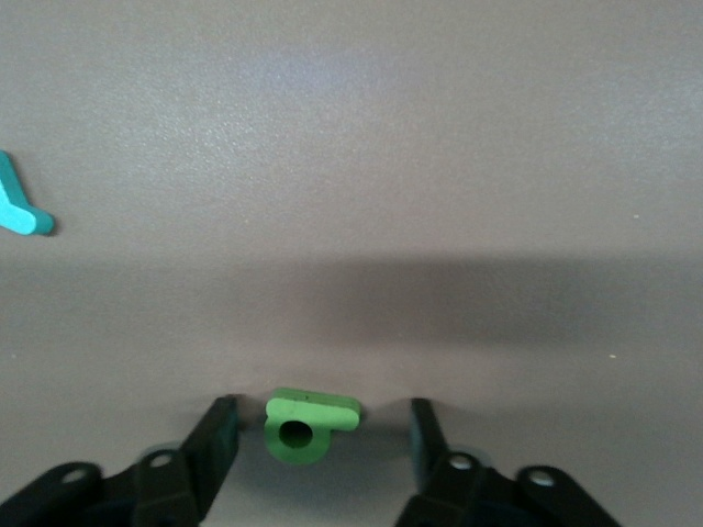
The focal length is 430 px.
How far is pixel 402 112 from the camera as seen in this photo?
0.455 feet

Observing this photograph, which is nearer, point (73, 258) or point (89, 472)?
point (89, 472)

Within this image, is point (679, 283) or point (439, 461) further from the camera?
point (679, 283)

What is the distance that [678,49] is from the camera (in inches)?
5.22

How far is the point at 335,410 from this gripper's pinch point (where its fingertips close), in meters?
0.022

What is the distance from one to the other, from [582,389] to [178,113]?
16.8 cm

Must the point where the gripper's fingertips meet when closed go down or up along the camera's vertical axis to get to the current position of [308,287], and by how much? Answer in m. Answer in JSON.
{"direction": "up", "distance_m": 0.052}

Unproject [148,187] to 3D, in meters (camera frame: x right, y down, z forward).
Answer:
(-0.071, -0.027, 0.145)

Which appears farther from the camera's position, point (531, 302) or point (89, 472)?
point (531, 302)

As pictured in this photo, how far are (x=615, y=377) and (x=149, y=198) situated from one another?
0.568 feet

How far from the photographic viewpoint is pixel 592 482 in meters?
0.152

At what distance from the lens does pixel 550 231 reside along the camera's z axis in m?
0.142

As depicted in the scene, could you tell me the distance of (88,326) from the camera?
0.502 ft

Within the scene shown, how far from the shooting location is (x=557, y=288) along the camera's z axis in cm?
14.4

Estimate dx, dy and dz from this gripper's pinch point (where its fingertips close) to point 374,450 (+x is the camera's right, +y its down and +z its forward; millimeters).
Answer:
(18, 8, -9)

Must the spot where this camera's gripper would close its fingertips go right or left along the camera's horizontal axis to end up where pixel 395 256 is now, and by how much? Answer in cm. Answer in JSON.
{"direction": "right", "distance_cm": 2.5}

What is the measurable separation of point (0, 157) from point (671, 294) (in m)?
0.232

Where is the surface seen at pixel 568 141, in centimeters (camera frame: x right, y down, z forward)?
(7.0, -4.0, 13.7)

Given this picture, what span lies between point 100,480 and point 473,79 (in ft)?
0.519

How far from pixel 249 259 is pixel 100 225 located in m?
0.054

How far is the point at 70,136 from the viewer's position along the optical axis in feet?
0.474

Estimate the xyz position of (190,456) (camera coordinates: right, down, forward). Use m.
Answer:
(-0.046, 0.054, 0.118)

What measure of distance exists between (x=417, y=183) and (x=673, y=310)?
0.097 meters

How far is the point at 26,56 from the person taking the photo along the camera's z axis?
0.465 ft

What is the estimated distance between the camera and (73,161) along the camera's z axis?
5.73 inches
